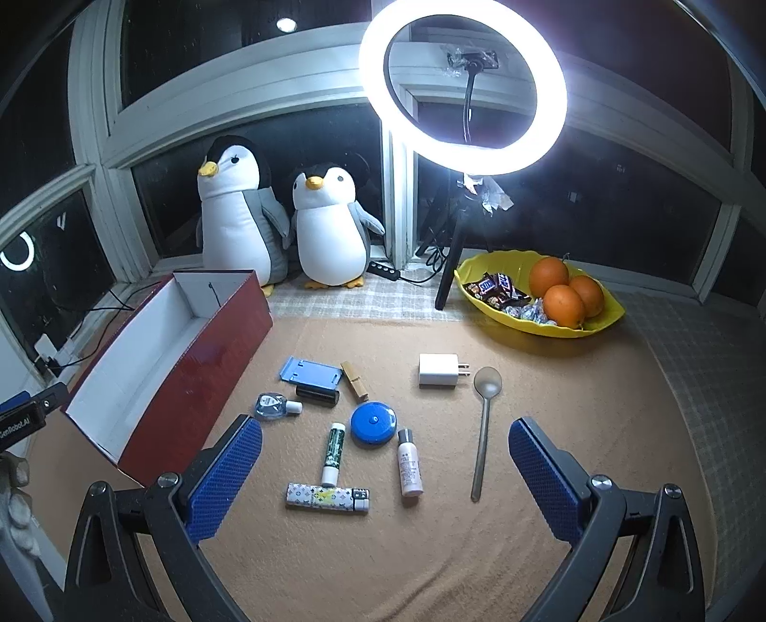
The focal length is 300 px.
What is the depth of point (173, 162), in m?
0.458
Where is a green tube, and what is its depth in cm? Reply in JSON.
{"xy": [334, 452], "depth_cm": 28.0}
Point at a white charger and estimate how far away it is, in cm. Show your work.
Location: (439, 370)
Edge pixels: (443, 354), (443, 386)
Size in pixels = 386 - 354 = 32 px
Actual size ≈ 4.0 cm
Distance from the camera = focal length * actual size / size in pixels = 300 * 4.0 / 32 = 37.5 cm
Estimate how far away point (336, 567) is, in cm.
20.3
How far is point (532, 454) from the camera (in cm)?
8.7
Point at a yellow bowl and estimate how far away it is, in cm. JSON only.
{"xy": [599, 321], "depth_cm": 40.3}
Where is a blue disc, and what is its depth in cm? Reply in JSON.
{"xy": [374, 424], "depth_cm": 30.5}
